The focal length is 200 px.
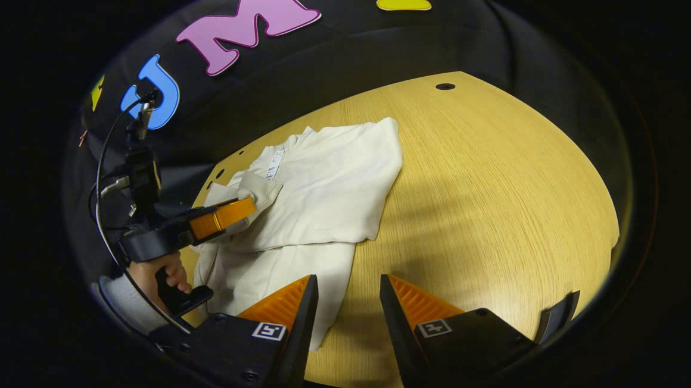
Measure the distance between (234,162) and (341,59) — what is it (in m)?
0.580

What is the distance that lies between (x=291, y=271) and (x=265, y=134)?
2.145 ft

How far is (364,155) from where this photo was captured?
0.932ft

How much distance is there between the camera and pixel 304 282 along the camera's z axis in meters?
0.135

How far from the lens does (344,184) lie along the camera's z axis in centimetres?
25.4

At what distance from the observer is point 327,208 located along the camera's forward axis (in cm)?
23.2

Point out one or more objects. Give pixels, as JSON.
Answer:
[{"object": "cable", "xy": [99, 172]}]

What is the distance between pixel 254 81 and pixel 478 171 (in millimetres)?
632

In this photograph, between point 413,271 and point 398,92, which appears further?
point 398,92

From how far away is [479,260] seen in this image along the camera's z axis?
141 millimetres

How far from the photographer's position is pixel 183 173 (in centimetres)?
69.9

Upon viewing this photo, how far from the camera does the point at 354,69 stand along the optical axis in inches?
18.39

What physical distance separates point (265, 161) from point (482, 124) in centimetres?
51.4

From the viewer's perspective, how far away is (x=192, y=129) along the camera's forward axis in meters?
0.528

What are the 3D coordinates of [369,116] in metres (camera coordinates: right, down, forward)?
(0.056, -0.208, 0.418)

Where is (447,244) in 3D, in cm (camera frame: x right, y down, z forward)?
(10.3, 5.9, 16.9)

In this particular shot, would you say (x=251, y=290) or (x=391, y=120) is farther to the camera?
(x=391, y=120)
